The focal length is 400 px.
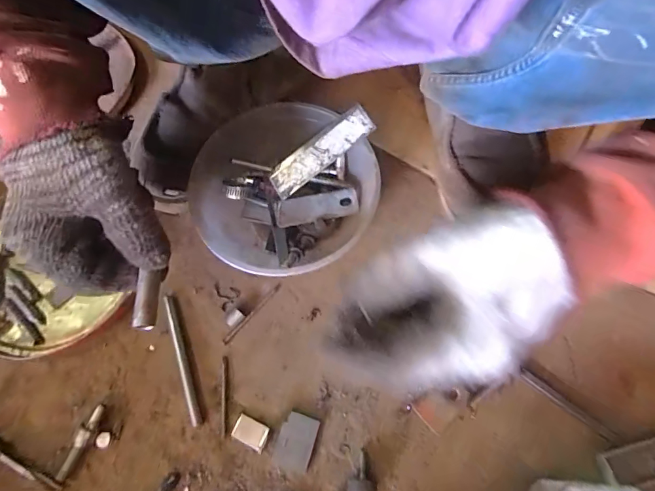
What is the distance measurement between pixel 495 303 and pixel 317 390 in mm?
219

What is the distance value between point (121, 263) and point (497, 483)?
0.34 m

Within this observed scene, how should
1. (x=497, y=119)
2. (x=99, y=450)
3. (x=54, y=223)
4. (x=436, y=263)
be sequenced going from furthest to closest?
(x=99, y=450), (x=497, y=119), (x=54, y=223), (x=436, y=263)

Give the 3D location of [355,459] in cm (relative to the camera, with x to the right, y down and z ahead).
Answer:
(2.4, 18.5, 34.7)

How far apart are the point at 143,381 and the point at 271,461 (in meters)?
0.14

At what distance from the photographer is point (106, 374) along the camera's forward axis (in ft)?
1.21

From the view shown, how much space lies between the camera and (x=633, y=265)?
0.21 m

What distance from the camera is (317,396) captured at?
1.197 ft

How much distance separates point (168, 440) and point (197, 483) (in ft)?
0.14

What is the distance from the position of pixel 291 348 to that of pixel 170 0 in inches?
11.67

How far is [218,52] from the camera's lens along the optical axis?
0.983 ft

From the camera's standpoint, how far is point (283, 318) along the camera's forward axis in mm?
392

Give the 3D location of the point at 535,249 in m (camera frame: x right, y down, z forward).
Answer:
(0.107, 0.002, 0.205)

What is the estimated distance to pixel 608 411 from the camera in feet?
1.16

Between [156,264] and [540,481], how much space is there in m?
0.34

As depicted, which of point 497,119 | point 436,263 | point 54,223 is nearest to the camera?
point 436,263

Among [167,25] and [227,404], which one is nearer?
[167,25]

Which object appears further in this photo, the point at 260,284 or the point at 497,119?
the point at 260,284

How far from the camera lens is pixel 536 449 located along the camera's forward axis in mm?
339

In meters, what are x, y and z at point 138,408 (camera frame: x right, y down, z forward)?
(-0.170, 0.146, 0.360)

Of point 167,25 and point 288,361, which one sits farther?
point 288,361

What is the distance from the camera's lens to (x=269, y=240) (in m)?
0.40

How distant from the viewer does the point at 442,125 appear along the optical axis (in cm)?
40.2
